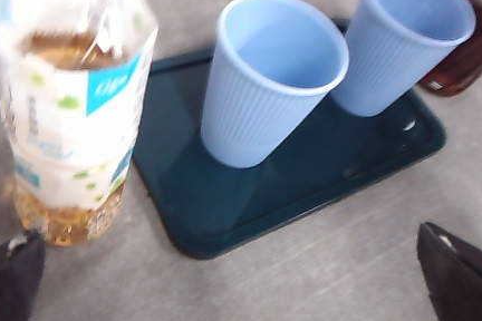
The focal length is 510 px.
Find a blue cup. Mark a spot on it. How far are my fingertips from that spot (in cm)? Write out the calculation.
Where the fingertips would meet: pixel (236, 240), depth ≈ 12.3 cm
Blue cup: pixel (280, 59), depth ≈ 36.4 cm
Ahead = object depth − fingertip depth = 36.4 − 12.3 = 24.1 cm
Right of the fingertips ≈ 3.3 cm
Down from the fingertips ≈ -7.2 cm
Straight-line distance = √(ahead² + right² + down²) = √(24.1² + 3.3² + (-7.2)²) = 25.4 cm
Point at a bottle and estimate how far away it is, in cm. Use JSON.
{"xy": [74, 26], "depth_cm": 18.1}
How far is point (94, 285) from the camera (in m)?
0.308
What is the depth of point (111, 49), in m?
0.188
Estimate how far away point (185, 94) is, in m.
0.407
